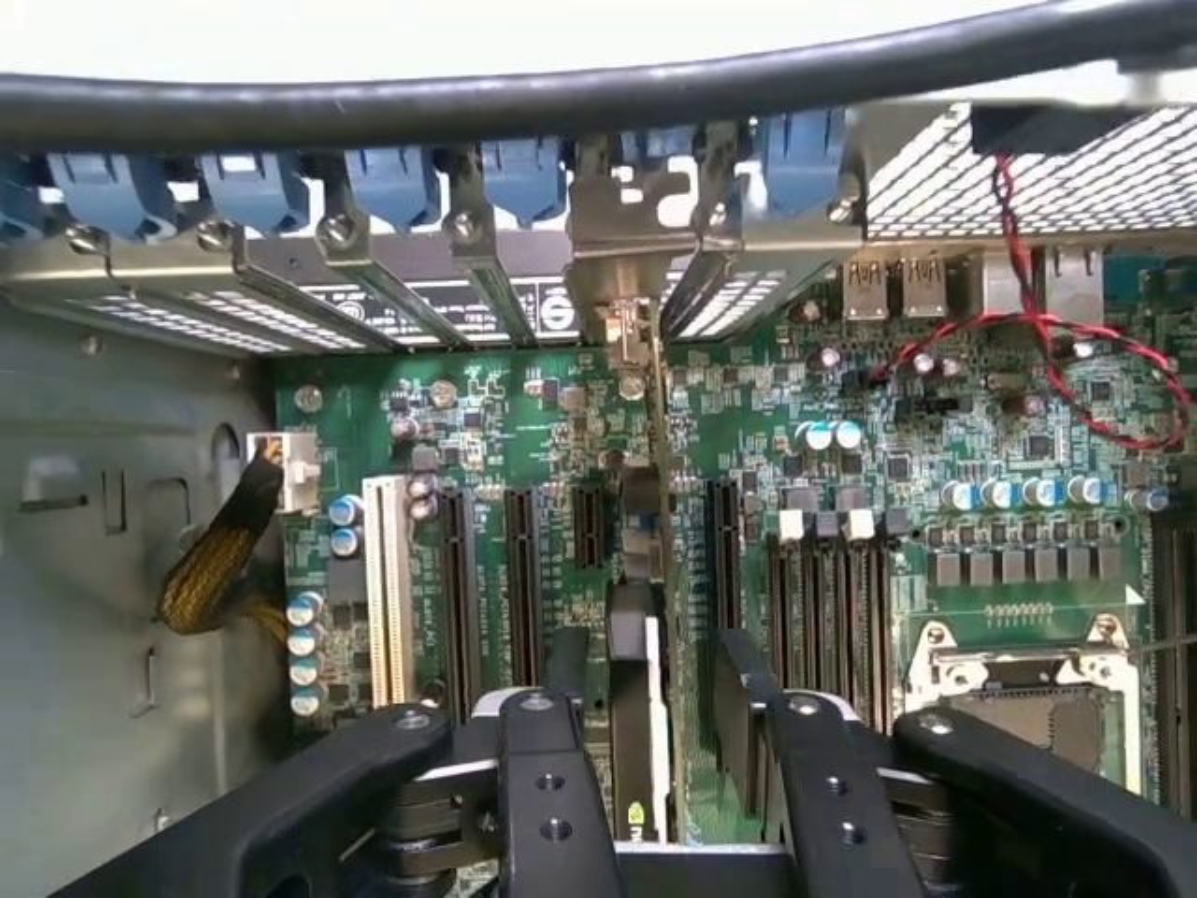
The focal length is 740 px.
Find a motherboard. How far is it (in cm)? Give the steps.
Location: (921, 537)
Opposite edges: (289, 606), (1173, 515)
Apparent size = √((1173 - 289)² + (606 - 515)²) = 889 px
Actual size ≈ 27.7 cm
Depth = focal length · actual size / apparent size = 740 · 27.7 / 889 = 23.1 cm
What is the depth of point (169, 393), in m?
0.18
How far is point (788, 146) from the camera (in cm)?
10.5
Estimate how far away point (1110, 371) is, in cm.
23.2
